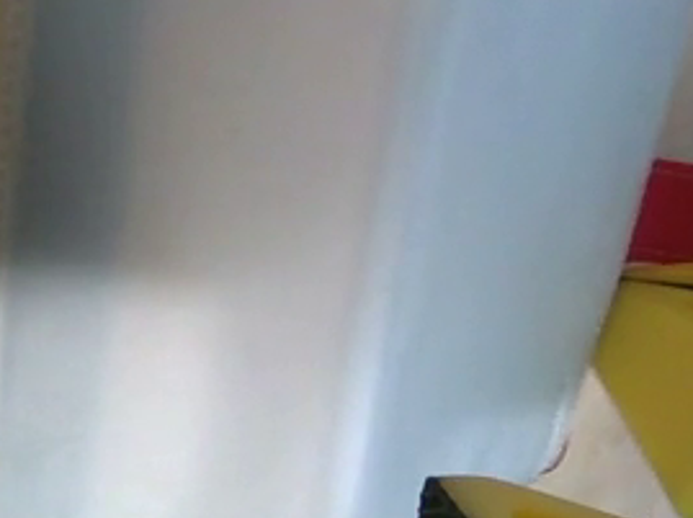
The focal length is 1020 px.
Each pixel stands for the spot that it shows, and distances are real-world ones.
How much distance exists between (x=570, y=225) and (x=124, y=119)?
0.094 meters

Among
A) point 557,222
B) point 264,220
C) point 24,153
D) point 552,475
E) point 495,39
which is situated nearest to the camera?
point 24,153

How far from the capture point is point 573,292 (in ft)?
0.594

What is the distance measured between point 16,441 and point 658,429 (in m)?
0.120

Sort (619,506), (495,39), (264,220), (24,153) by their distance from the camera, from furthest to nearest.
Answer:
1. (619,506)
2. (495,39)
3. (264,220)
4. (24,153)

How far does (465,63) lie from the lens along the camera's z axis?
14.0cm

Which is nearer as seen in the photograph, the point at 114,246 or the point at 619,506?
the point at 114,246

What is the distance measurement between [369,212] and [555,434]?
3.18 inches

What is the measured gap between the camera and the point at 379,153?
133 millimetres

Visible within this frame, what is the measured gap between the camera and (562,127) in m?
0.162

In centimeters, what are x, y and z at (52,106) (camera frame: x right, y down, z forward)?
(-2.8, -1.5, 9.4)

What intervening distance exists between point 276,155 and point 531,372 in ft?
0.264

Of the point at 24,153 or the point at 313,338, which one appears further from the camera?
the point at 313,338

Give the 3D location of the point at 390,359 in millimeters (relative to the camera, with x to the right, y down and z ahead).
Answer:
(6, 14, 151)

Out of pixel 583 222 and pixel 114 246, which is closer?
pixel 114 246

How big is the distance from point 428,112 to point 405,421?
0.161ft

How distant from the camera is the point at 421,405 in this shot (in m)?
0.161

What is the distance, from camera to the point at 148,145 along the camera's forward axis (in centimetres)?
10.4

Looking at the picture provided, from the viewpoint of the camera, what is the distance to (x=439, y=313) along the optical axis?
6.14 inches

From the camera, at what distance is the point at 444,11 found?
0.437 feet

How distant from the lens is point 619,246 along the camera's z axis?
0.187 m

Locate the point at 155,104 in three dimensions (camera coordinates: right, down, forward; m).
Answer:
(-0.020, -0.016, 0.103)

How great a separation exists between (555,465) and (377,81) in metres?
0.110
